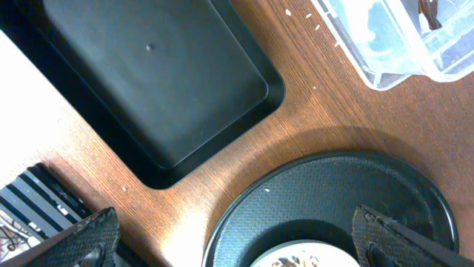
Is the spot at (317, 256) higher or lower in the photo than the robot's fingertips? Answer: lower
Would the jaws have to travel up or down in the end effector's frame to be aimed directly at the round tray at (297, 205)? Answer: down
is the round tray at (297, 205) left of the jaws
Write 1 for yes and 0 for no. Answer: 0
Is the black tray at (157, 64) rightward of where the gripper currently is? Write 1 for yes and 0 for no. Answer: 0
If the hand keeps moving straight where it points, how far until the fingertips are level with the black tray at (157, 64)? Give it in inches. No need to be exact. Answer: 8
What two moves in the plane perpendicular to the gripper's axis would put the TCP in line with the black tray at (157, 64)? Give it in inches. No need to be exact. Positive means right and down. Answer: -4, -1
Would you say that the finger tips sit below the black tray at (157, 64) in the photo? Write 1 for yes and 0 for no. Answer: 1
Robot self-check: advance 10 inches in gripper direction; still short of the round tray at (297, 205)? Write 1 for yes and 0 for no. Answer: 0
